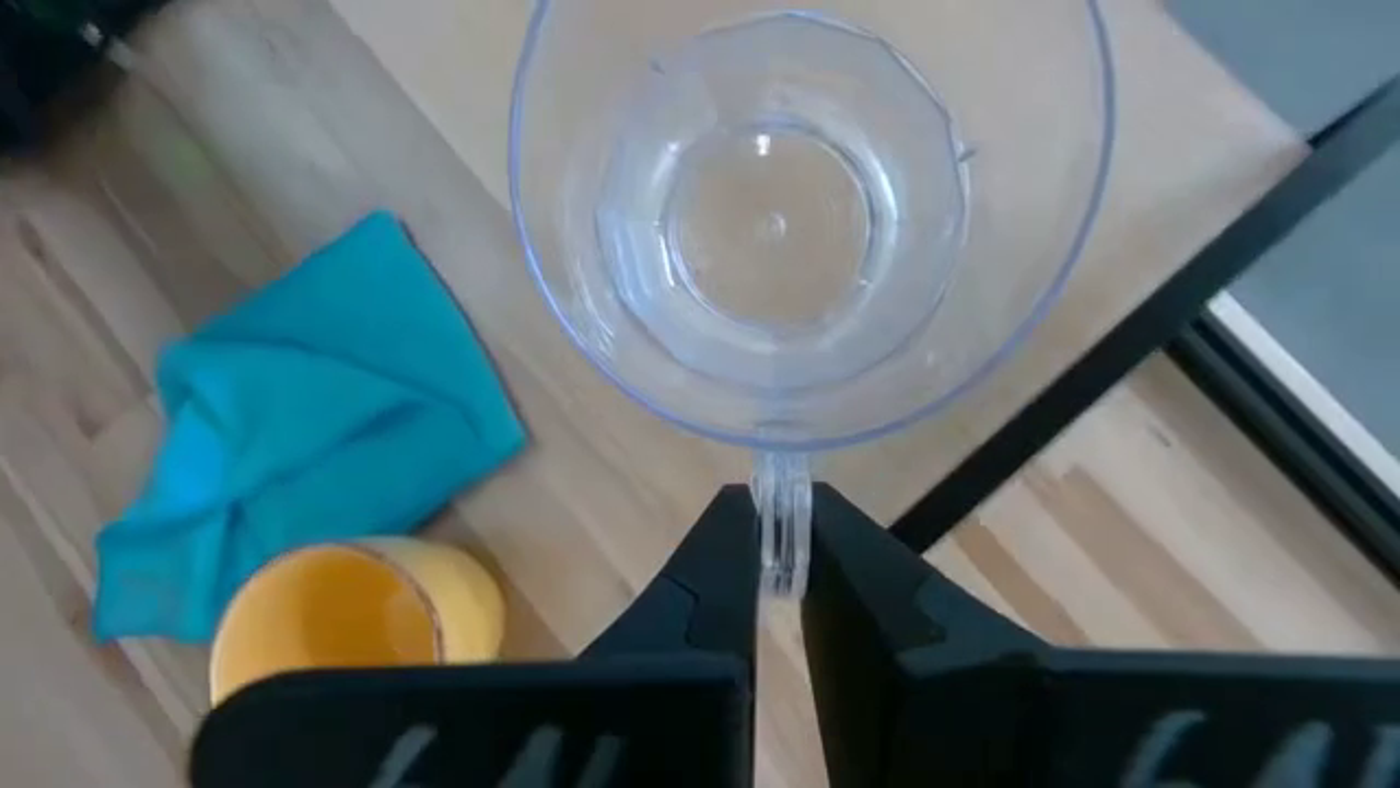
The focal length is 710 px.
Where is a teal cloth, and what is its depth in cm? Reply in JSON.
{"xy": [337, 406], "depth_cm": 34.7}
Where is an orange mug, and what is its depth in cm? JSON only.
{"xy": [372, 603], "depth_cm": 27.8}
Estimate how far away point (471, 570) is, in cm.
32.6
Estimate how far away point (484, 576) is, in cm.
33.7
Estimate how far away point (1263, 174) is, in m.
0.207
